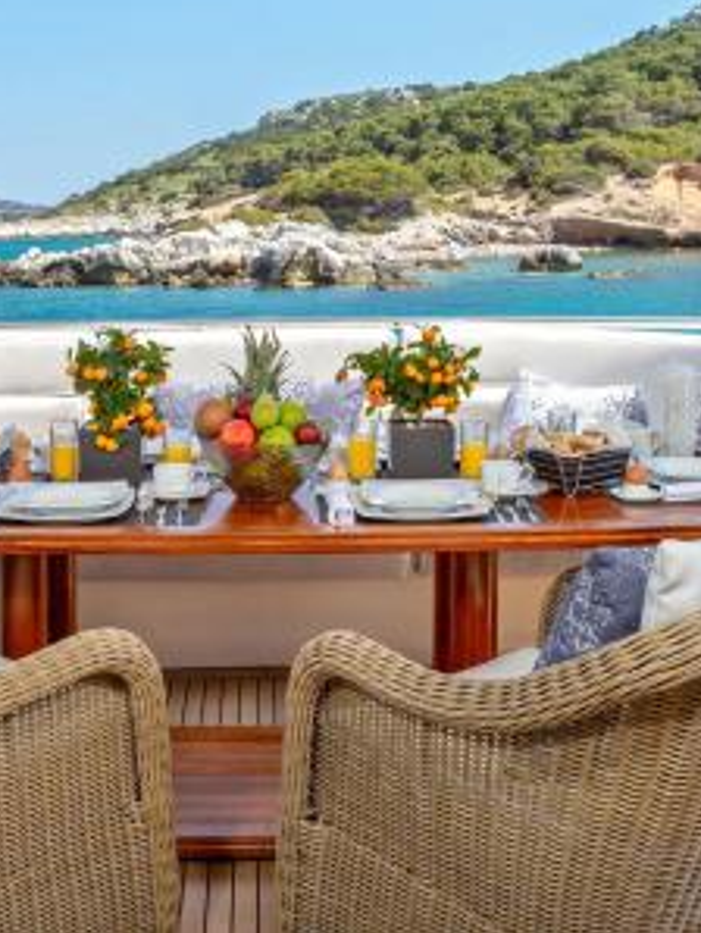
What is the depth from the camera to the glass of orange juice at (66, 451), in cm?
312.5
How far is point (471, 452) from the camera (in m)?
3.089
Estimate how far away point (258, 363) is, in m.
3.145
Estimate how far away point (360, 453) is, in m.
3.076
